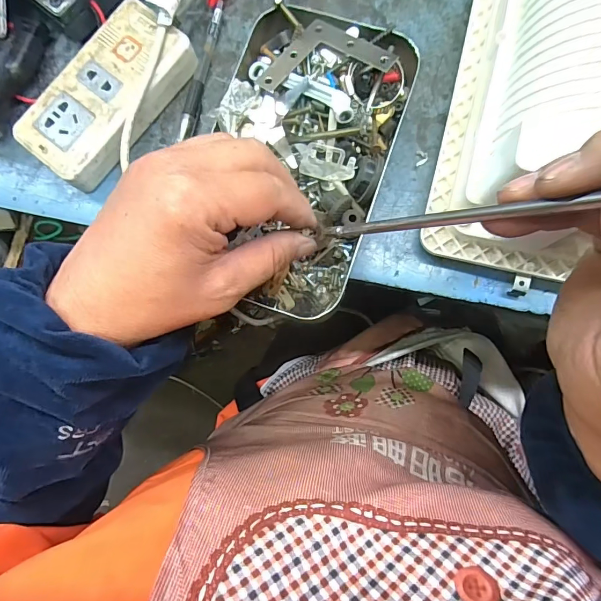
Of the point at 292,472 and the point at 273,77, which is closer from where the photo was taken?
the point at 292,472

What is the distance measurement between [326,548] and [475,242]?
22.2cm

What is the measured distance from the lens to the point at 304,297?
0.309 m

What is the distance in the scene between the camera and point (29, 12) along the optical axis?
0.352 m

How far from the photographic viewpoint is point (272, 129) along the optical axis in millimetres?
276

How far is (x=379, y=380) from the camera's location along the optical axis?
345 millimetres

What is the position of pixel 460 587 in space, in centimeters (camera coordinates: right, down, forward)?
(6.6, 11.8, 16.8)

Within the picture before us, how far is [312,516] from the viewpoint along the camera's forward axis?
0.187 metres

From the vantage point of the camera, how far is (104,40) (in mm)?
325

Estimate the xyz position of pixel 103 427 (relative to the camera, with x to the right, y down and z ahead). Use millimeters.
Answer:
(-110, 71, 228)

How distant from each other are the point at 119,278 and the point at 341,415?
0.197 meters

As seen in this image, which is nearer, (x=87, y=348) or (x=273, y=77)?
(x=87, y=348)

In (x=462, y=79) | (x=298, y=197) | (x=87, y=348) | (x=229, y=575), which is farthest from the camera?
(x=462, y=79)

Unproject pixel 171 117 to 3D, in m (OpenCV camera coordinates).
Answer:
(-0.109, -0.156, 0.348)

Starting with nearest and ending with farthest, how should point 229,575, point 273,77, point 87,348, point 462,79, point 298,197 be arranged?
point 229,575 < point 87,348 < point 298,197 < point 273,77 < point 462,79

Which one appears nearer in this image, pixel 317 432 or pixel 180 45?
pixel 317 432

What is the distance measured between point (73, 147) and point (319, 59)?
7.76 inches

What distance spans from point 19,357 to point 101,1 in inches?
12.21

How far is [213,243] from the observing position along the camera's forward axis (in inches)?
7.51

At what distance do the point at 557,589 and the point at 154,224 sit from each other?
0.731 feet

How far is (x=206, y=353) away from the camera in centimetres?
113.6

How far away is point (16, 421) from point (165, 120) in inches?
10.16

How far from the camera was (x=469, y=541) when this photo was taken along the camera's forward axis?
0.186m
